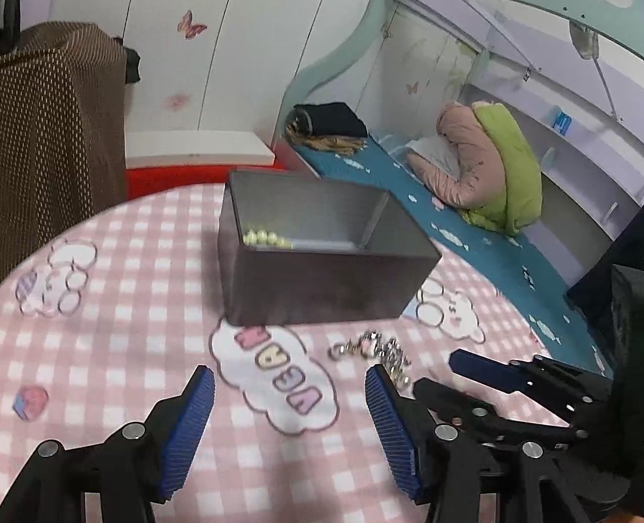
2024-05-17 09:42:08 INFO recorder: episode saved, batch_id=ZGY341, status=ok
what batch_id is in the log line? ZGY341
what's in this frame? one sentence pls A robot gripper with blue finger pads is over a table with a pink checked cartoon cloth, an open grey box and some silver jewellery, with a bunk bed behind.
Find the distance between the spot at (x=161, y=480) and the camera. 54 millimeters
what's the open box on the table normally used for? It's for holding or storing small items.
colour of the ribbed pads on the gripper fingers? blue
